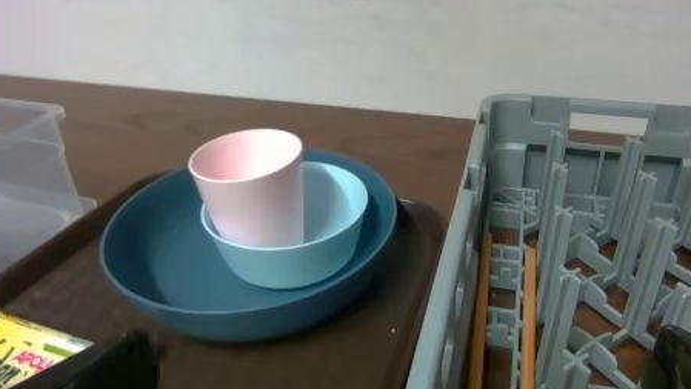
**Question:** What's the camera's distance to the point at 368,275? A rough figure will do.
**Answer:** 0.33 m

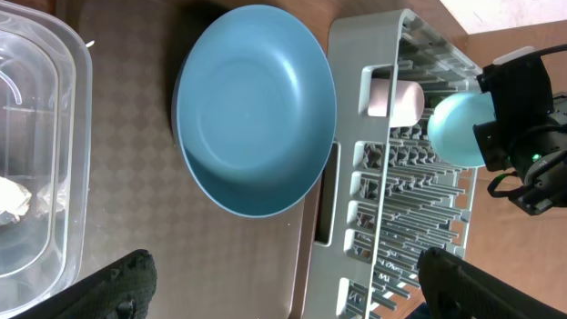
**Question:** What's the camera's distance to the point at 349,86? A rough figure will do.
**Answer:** 0.39 m

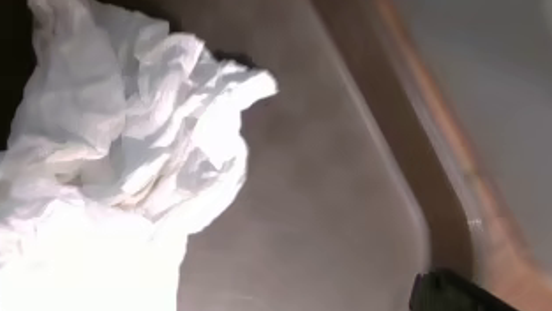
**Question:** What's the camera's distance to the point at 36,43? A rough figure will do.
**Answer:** 0.15 m

